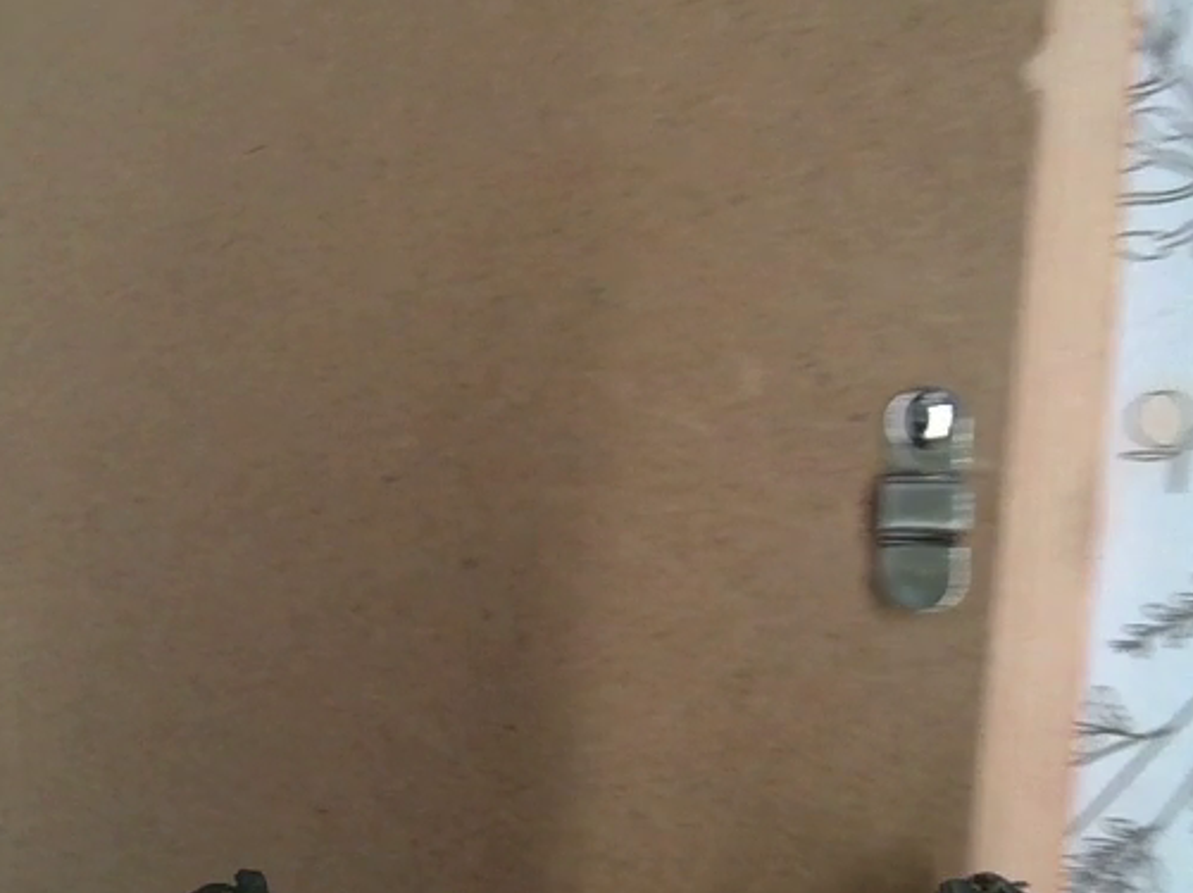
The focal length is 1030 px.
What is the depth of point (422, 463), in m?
0.121
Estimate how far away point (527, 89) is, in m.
0.120
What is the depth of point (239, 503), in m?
0.127
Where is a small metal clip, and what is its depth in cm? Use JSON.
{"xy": [922, 506], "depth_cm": 10.6}
